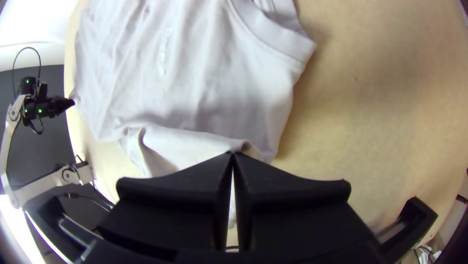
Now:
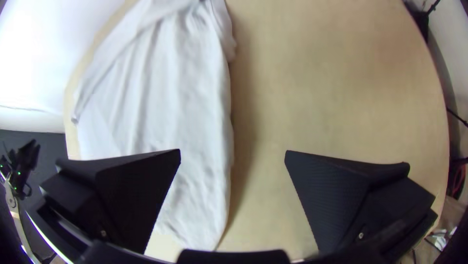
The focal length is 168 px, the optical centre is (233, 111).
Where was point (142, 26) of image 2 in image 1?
out of view
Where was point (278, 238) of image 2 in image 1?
hidden
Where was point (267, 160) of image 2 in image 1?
[340, 102]
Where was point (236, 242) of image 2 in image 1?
hidden
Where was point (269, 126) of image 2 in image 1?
[351, 59]
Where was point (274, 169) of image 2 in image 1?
[344, 117]
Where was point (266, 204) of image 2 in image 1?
[320, 164]
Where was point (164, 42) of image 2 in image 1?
out of view
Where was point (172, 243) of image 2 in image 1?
hidden
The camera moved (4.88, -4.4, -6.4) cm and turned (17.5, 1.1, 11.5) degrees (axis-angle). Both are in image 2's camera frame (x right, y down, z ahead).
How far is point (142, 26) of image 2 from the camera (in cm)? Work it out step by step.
In image 1: out of view, so can't triangulate
Depth by eye ≈ 28.5 cm
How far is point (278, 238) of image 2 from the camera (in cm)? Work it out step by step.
In image 1: hidden, so can't triangulate
Depth by eye ≈ 16.9 cm
